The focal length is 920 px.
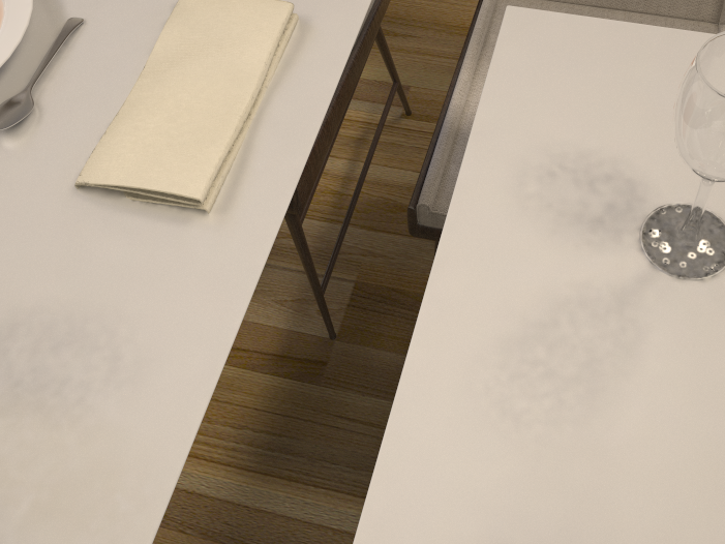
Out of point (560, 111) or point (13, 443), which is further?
point (560, 111)

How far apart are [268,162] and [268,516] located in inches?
30.7

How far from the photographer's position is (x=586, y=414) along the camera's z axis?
748 mm

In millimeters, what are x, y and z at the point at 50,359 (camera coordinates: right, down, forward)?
(-273, 76, 825)

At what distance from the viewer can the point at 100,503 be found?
75 cm

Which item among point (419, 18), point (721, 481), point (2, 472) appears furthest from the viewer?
point (419, 18)

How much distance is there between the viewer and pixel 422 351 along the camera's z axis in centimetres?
79

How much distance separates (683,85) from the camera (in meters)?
0.66

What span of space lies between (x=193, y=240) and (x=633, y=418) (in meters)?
0.43

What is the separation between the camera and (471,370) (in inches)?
30.6

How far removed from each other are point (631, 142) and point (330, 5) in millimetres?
374

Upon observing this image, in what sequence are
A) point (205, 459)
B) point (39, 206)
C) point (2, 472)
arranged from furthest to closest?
point (205, 459) > point (39, 206) > point (2, 472)

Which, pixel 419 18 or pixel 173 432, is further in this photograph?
pixel 419 18

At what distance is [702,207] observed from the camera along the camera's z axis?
2.52ft

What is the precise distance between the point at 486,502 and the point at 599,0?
0.94m

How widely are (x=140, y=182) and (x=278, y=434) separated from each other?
2.58 ft

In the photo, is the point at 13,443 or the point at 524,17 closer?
the point at 13,443

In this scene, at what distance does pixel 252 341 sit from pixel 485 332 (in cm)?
94

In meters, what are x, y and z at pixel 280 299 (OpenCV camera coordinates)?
(-0.15, 0.05, 1.72)

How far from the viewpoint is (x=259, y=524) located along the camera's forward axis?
1.51 metres

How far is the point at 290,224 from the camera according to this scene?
1.37 metres

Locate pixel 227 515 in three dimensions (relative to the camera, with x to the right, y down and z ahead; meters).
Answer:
(-0.22, 0.39, 1.52)

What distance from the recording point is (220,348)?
2.67 ft
